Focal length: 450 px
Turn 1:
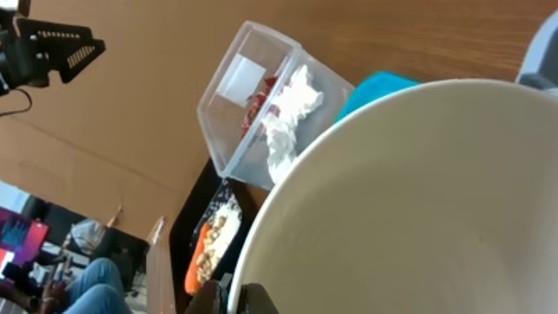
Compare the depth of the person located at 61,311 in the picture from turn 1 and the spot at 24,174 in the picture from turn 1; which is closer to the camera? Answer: The spot at 24,174 in the picture from turn 1.
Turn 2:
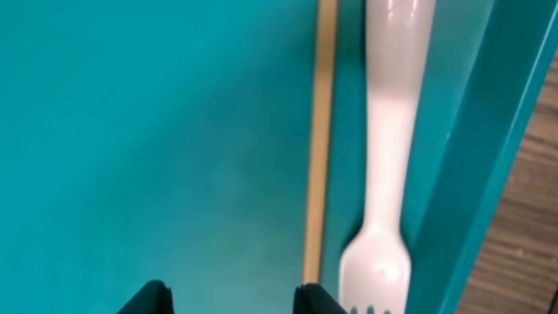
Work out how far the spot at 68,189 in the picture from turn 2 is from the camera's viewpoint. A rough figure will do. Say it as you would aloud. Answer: One hundred ninety-two millimetres.
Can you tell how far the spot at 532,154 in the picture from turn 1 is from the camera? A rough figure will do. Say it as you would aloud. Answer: One hundred thirty millimetres.
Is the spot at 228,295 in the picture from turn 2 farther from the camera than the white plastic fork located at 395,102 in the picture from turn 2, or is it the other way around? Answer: The spot at 228,295 in the picture from turn 2.
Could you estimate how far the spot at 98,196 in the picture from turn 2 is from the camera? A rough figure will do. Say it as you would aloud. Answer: One hundred ninety-one millimetres.
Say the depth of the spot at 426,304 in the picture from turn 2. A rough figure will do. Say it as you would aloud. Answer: One hundred sixty-nine millimetres.
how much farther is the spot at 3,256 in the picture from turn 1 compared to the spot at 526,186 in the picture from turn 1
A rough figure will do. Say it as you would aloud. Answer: Two thousand eight hundred eleven millimetres.
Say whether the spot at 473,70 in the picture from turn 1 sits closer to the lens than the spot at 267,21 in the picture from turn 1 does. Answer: Yep.
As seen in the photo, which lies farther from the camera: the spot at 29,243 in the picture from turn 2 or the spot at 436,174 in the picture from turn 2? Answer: The spot at 29,243 in the picture from turn 2.
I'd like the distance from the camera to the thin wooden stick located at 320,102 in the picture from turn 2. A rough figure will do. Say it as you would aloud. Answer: One hundred sixty-seven millimetres.
